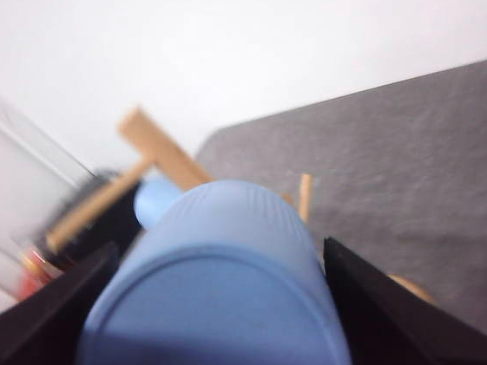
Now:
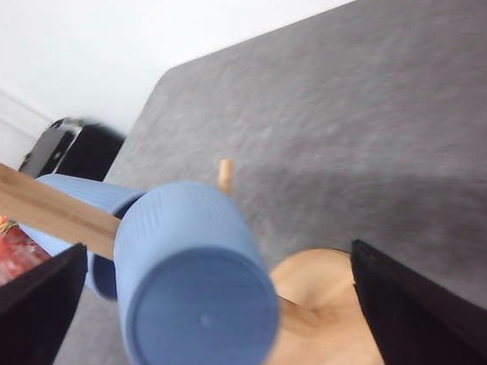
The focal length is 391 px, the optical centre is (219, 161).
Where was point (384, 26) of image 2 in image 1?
[423, 102]
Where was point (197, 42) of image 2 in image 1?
[249, 107]
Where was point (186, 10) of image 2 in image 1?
[245, 80]
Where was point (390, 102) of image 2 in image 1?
[430, 159]
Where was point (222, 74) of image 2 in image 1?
[271, 134]
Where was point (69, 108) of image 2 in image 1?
[109, 159]
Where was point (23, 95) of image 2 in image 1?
[68, 144]
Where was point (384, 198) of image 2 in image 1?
[429, 232]
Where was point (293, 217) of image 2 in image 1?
hidden
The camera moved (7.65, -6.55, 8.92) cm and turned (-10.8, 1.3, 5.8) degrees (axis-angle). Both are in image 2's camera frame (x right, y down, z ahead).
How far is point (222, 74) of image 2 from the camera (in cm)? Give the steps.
Same point in image 1: (271, 134)
Lens distortion: small
Without the rotation = (271, 134) rotated by (10.8, -1.3, -5.8) degrees = (257, 53)
Disparity in x = 257 - 222 = 35 px
Pixels from centre = 257 - 219 = 38 px
Depth = (focal length · move right - pixels from centre · move ahead) / disparity = (391 · 7.65 - 38 · 8.92) / 35 = (2991.15 - 338.96) / 35 = 2652.19 / 35 = 75.8 cm
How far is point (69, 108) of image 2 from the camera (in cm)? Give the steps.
Same point in image 1: (109, 159)
Lens distortion: small
Without the rotation = (109, 159) rotated by (10.8, -1.3, -5.8) degrees = (94, 96)
Disparity in x = 94 - 69 = 25 px
Pixels from centre = 94 - 219 = -125 px
Depth = (focal length · move right - pixels from centre · move ahead) / disparity = (391 · 7.65 - (-125) · 8.92) / 25 = (2991.15 - (-1115)) / 25 = 4106.15 / 25 = 164.2 cm
